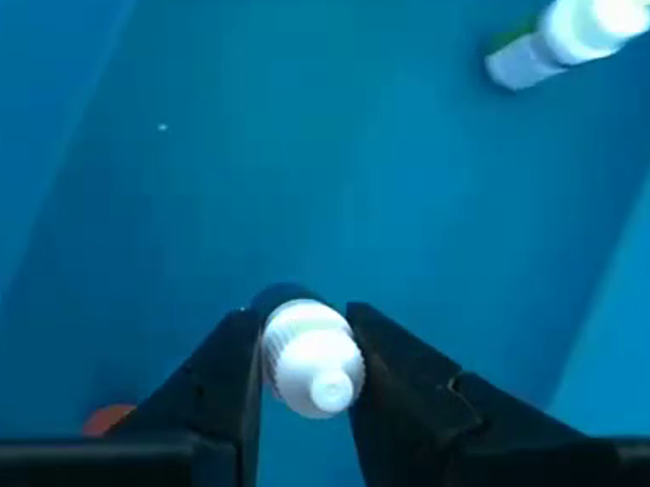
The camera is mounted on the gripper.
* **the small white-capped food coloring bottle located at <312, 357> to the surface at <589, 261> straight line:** 132mm
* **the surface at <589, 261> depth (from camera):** 185mm
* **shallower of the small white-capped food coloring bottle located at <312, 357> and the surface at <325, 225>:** the small white-capped food coloring bottle located at <312, 357>
